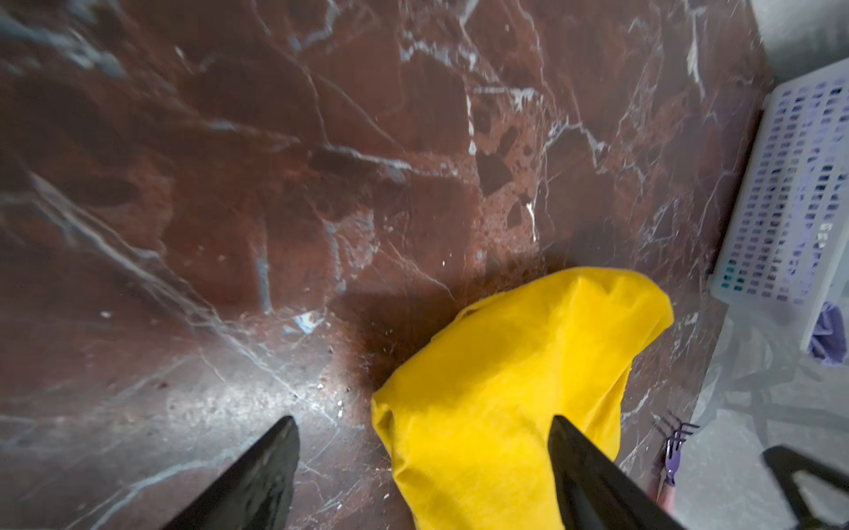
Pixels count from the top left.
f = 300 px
Measured from the fingertips, the cloth @ (532, 356) is 0.089 m away.
